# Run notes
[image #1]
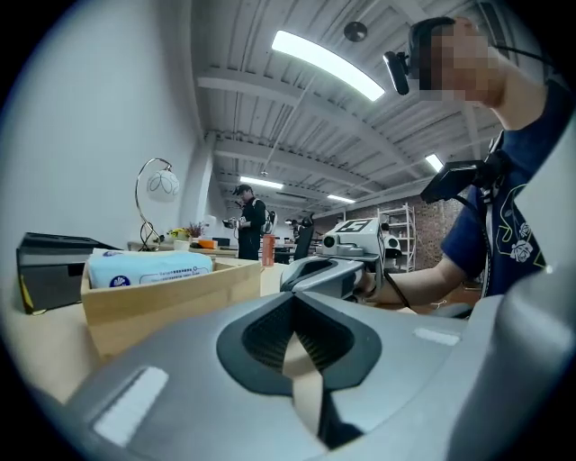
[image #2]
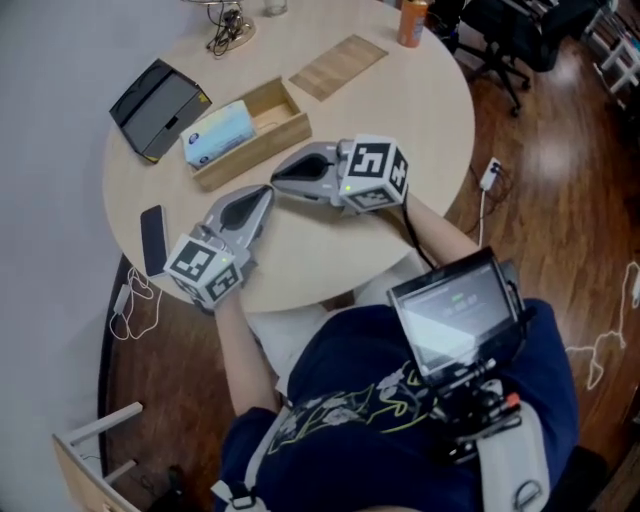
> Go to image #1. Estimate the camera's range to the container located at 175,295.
0.09 m
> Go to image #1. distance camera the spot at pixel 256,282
0.22 m
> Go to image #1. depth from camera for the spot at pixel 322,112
1.56 m
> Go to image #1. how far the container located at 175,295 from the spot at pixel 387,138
3.37 m
